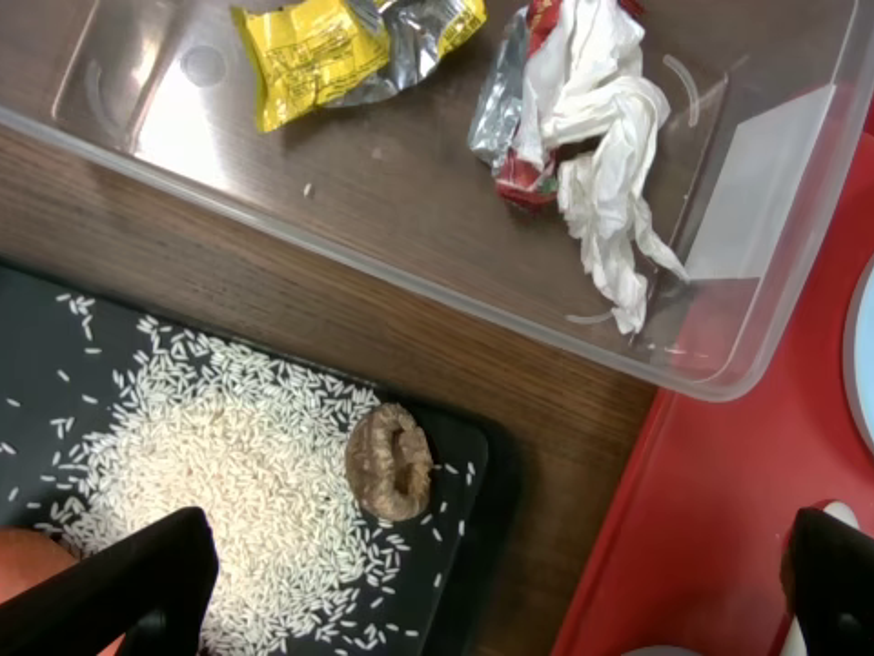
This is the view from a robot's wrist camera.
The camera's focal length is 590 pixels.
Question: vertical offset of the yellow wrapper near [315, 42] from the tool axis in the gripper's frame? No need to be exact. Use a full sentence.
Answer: To line the gripper up with the yellow wrapper near [315, 42] in its own frame, it must move 7 cm up.

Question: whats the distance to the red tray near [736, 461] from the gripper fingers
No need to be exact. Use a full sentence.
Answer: From the fingertips, the distance to the red tray comes to 25 cm.

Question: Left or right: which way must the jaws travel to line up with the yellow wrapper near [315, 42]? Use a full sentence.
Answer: For alignment with the yellow wrapper near [315, 42], the direction of travel is left.

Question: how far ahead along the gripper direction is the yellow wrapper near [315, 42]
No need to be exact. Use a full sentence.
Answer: Only counting the approach direction, the yellow wrapper near [315, 42] is forward of the fingertip plane by 21 cm.

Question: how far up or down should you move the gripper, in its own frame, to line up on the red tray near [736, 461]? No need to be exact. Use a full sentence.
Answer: The up/down move of the end effector in its own frame that lines it up with the red tray near [736, 461] is 12 cm down.

